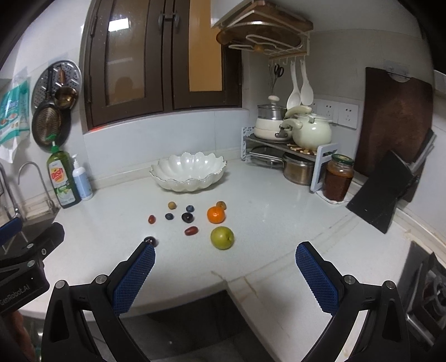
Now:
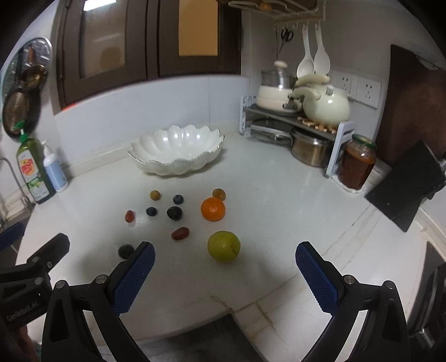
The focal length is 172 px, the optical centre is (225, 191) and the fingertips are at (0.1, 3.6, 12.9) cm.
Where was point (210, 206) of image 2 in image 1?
[213, 212]
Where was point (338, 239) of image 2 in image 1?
[315, 237]
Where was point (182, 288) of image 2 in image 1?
[190, 266]
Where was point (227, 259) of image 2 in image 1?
[223, 245]
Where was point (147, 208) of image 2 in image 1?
[165, 214]
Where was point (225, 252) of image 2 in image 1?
[222, 240]
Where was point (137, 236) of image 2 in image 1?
[157, 233]
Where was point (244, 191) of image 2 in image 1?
[241, 204]
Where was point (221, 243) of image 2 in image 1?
[219, 234]
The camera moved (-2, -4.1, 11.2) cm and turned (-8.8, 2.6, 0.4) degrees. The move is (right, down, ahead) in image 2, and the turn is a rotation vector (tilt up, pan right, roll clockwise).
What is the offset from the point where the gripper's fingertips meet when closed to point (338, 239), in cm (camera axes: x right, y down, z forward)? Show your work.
Same point in image 1: (315, 237)
Lens distortion: too large to triangulate
Depth by eye ≈ 27.4 cm
Right of the camera ≈ 22.1 cm
Down from the camera ≈ 9.3 cm
From the fingertips = (right, down, depth) - fingertips = (22.1, 9.3, 27.4) - (0.1, 3.6, 12.9) = (22.0, 5.7, 14.5) cm
Between the fingers? no
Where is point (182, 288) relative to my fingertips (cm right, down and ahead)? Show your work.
Same point in image 1: (190, 266)
Lens distortion: too large to triangulate
Depth by eye ≈ 21.2 cm
Right of the camera ≈ -6.1 cm
Down from the camera ≈ 13.9 cm
From the fingertips = (right, down, depth) - fingertips = (-6.1, 13.9, 21.2) - (0.1, 3.6, 12.9) = (-6.2, 10.3, 8.3) cm
Between the fingers? no
